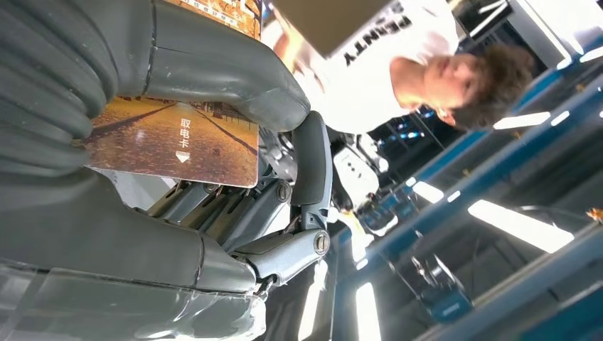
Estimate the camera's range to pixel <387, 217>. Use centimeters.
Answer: around 211.3 cm
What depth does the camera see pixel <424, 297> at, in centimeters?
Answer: around 200.0 cm
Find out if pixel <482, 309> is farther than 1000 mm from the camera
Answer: yes
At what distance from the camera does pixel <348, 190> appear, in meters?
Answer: around 2.023 m
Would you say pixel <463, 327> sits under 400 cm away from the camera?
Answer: yes
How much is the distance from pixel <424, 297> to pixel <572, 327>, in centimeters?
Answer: around 74.0 cm
